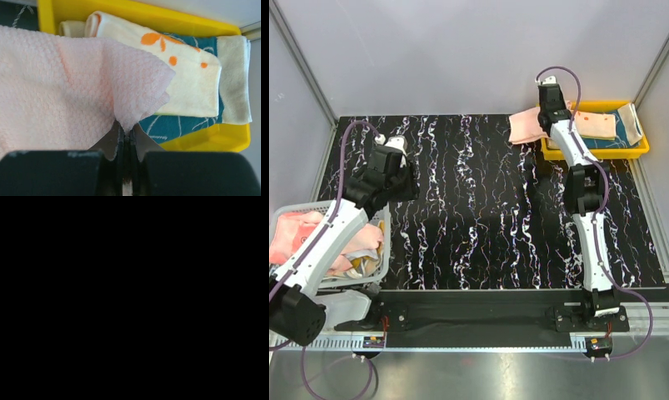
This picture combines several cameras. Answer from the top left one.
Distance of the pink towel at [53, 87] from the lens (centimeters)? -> 14.0 centimeters
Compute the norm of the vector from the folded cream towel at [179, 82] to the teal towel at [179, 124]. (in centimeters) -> 7.2 centimeters
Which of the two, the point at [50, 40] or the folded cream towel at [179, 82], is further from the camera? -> the folded cream towel at [179, 82]
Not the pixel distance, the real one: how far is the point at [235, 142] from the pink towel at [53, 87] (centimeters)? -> 36.2 centimeters
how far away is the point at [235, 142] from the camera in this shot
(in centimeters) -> 34.9 centimeters
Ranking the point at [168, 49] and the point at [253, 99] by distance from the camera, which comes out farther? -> the point at [253, 99]
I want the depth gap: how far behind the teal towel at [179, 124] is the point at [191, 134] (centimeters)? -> 5.1 centimeters
